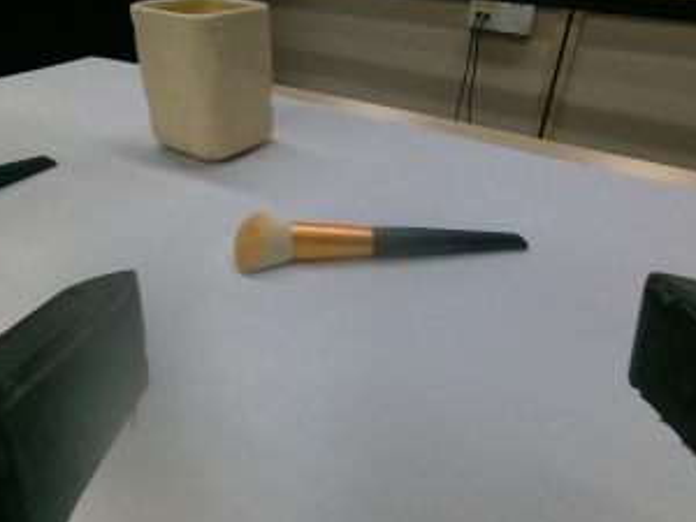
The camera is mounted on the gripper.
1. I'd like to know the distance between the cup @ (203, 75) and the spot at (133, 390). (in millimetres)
317
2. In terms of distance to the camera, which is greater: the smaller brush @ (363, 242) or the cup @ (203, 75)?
cup
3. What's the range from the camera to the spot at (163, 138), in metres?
0.403
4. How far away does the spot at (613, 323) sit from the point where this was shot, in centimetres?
25.5
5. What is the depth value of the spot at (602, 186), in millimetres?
387
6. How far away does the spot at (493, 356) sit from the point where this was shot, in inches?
9.2
